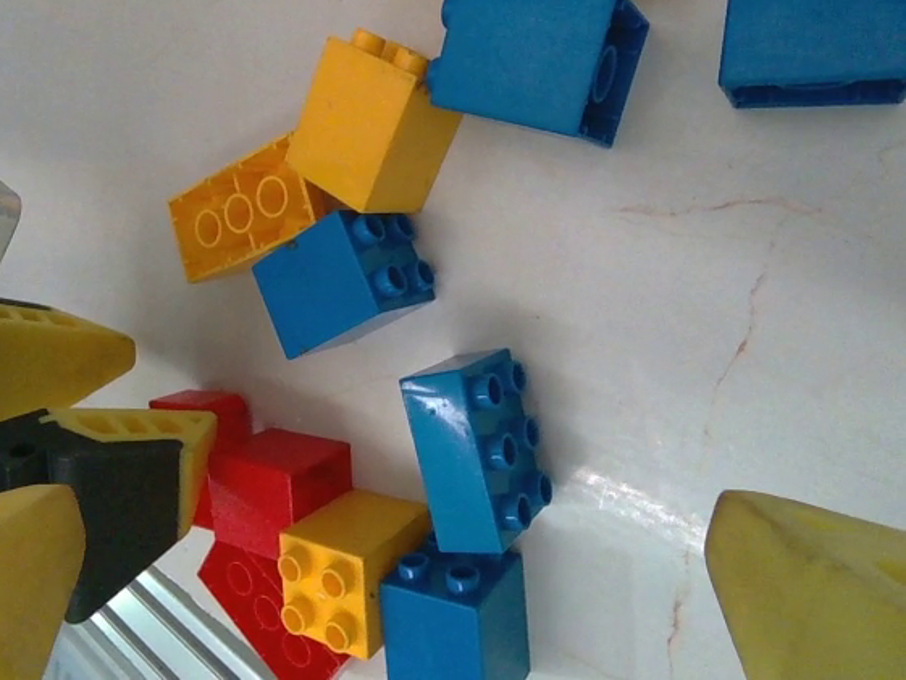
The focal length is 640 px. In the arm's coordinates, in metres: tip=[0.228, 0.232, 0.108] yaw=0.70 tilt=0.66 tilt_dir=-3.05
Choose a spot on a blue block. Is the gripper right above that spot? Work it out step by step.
Blue block: at (541, 50)
Going straight down, the gripper lands at: (583, 384)
Error right in the image ≈ -0.003 m
Error up in the image ≈ 0.082 m
Image right, in the arm's axes = (cos(yaw), sin(yaw)) = (cos(0.70), sin(0.70)) = (0.765, 0.644)
Image up, in the arm's axes = (-sin(yaw), cos(yaw)) = (-0.644, 0.765)
Move = error right × image right + error up × image up = -0.003 × (0.765, 0.644) + 0.082 × (-0.644, 0.765) = (-0.055, 0.061) m
Goal = tip + move = (0.228, 0.232) + (-0.055, 0.061) = (0.173, 0.293) m
Distance to move = √((-0.055)² + 0.061²) = 0.082 m
Lined up (within 0.02 m)? 0.082 ≥ 0.02, so no
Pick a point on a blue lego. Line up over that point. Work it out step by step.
Blue lego: at (477, 438)
Going straight down, the gripper lands at: (583, 384)
Error right in the image ≈ -0.018 m
Error up in the image ≈ -0.010 m
Image right, in the arm's axes = (cos(yaw), sin(yaw)) = (cos(0.70), sin(0.70)) = (0.765, 0.644)
Image up, in the arm's axes = (-sin(yaw), cos(yaw)) = (-0.644, 0.765)
Move = error right × image right + error up × image up = -0.018 × (0.765, 0.644) + (-0.010) × (-0.644, 0.765) = (-0.007, -0.019) m
Goal = tip + move = (0.228, 0.232) + (-0.007, -0.019) = (0.221, 0.213) m
Distance to move = √((-0.007)² + (-0.019)²) = 0.02025 m
Lined up before moving (within 0.02 m)? 0.02025 ≥ 0.02, so no
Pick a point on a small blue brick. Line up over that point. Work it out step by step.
Small blue brick: at (456, 624)
Going straight down, the gripper lands at: (583, 384)
Error right in the image ≈ -0.023 m
Error up in the image ≈ -0.063 m
Image right, in the arm's axes = (cos(yaw), sin(yaw)) = (cos(0.70), sin(0.70)) = (0.765, 0.644)
Image up, in the arm's axes = (-sin(yaw), cos(yaw)) = (-0.644, 0.765)
Move = error right × image right + error up × image up = -0.023 × (0.765, 0.644) + (-0.063) × (-0.644, 0.765) = (0.023, -0.063) m
Goal = tip + move = (0.228, 0.232) + (0.023, -0.063) = (0.251, 0.169) m
Distance to move = √(0.023² + (-0.063)²) = 0.067 m
Lined up before moving (within 0.02 m)? 0.067 ≥ 0.02, so no
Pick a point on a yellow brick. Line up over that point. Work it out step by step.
Yellow brick: at (336, 551)
Going straight down, the gripper lands at: (583, 384)
Error right in the image ≈ -0.057 m
Error up in the image ≈ -0.050 m
Image right, in the arm's axes = (cos(yaw), sin(yaw)) = (cos(0.70), sin(0.70)) = (0.765, 0.644)
Image up, in the arm's axes = (-sin(yaw), cos(yaw)) = (-0.644, 0.765)
Move = error right × image right + error up × image up = -0.057 × (0.765, 0.644) + (-0.050) × (-0.644, 0.765) = (-0.011, -0.075) m
Goal = tip + move = (0.228, 0.232) + (-0.011, -0.075) = (0.217, 0.157) m
Distance to move = √((-0.011)² + (-0.075)²) = 0.076 m
Lined up before moving (within 0.02 m)? 0.076 ≥ 0.02, so no
